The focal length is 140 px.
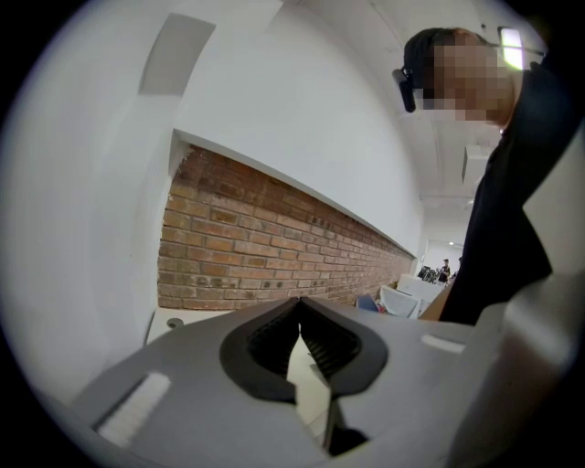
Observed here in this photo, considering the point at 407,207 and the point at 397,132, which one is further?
the point at 407,207

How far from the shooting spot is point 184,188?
435 mm

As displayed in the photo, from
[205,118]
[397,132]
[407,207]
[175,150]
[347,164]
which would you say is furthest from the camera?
[407,207]

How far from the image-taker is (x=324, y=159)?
2.006 ft

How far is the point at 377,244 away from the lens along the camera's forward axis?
1458mm

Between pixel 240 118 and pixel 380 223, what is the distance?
1.226m

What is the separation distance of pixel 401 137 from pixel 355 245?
68.22 inches

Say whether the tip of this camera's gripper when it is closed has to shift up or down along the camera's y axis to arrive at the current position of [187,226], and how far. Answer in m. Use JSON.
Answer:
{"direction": "up", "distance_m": 0.084}

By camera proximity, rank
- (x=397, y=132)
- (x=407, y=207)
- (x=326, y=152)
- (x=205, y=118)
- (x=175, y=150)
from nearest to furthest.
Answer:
(x=205, y=118)
(x=175, y=150)
(x=326, y=152)
(x=397, y=132)
(x=407, y=207)

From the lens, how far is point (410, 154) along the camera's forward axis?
5.622ft

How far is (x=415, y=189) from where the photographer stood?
2.044 metres

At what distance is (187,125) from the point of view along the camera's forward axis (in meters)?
0.290

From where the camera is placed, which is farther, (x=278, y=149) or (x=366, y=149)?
(x=366, y=149)

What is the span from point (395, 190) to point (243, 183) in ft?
4.997

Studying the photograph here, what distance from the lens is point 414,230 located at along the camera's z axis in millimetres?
2315

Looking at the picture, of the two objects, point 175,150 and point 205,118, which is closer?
point 205,118

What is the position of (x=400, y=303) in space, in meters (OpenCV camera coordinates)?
(1.311, 0.835, 1.317)

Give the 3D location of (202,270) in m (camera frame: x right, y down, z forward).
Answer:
(-0.378, 0.151, 0.512)

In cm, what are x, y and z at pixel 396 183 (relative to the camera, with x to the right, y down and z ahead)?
(114.9, -56.5, 126.9)

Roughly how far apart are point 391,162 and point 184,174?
168.3 cm

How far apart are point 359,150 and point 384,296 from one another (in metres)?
1.898

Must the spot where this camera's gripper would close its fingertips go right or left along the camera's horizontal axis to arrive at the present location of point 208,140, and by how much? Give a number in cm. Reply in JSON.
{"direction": "left", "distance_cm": 26.5}

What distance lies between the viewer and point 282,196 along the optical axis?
2.243 feet

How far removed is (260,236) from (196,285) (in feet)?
1.191

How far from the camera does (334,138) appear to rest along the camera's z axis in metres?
0.629

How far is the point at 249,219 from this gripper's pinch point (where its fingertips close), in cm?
54.8

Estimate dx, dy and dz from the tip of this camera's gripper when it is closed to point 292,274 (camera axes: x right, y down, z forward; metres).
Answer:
(-0.010, 0.184, 0.677)
